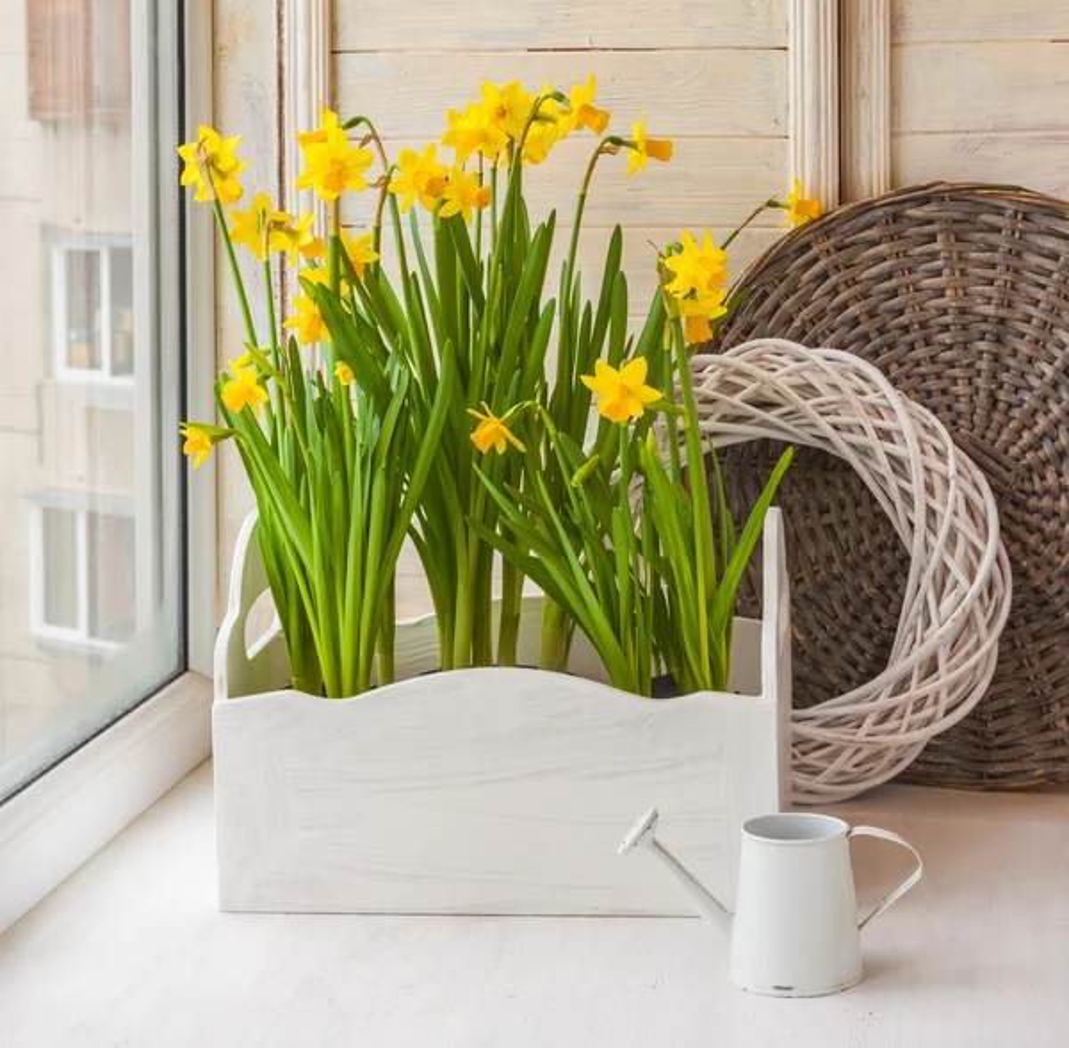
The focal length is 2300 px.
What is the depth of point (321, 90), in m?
1.76
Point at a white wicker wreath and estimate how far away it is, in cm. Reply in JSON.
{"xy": [923, 524], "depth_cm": 154.8}
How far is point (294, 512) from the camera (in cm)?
139.6
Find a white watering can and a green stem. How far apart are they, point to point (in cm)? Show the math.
White watering can: pixel (788, 900), depth ~ 126.2 cm
Green stem: pixel (697, 503), depth ~ 137.4 cm
Gap in the image plane ~ 22.3 cm
Depth gap = 137.4 - 126.2 = 11.2 cm
Straight-line distance = sqrt(gap in the image plane**2 + depth gap**2) = sqrt(22.3**2 + 11.2**2) = 25.0 cm
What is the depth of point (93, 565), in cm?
159.2
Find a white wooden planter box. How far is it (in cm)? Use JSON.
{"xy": [487, 772], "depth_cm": 137.1}
